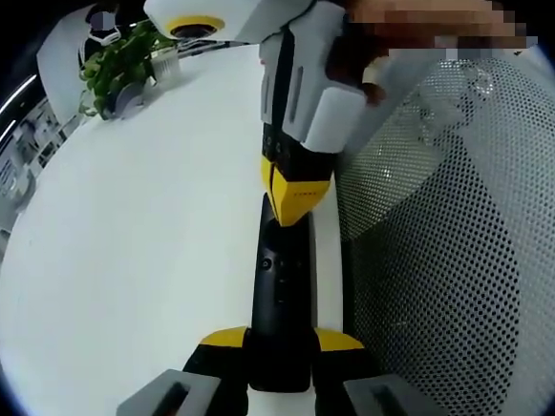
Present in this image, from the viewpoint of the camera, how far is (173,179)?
0.214 m

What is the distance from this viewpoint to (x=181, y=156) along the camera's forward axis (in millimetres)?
241

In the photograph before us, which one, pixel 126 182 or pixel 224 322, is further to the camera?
pixel 126 182

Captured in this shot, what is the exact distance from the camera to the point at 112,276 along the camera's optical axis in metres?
0.142

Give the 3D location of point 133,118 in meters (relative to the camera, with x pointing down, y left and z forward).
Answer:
(-0.236, 0.362, 0.376)

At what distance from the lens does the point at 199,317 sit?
0.124m

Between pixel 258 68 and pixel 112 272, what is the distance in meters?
0.625

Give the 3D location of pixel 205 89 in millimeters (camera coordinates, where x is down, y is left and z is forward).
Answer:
(-299, 177, 416)

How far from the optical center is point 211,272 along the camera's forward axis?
0.146 metres

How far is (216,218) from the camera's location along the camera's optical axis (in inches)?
6.96

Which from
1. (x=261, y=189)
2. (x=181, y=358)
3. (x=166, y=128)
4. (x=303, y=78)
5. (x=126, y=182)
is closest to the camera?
(x=303, y=78)

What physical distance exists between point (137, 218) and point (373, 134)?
0.900 ft

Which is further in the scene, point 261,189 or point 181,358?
point 261,189

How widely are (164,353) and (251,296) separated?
8.6 cm

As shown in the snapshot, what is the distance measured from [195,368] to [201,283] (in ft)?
0.287

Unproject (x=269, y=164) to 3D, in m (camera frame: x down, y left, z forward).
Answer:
(-0.029, 0.005, 0.133)

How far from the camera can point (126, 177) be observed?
0.750ft

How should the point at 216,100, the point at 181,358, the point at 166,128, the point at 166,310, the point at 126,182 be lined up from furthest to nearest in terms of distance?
the point at 216,100
the point at 166,128
the point at 126,182
the point at 166,310
the point at 181,358

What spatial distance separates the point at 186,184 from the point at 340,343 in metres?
0.205

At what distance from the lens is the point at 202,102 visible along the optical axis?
0.356 meters

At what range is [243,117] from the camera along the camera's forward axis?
291 millimetres

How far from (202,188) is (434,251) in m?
0.214

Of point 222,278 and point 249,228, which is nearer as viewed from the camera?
point 222,278
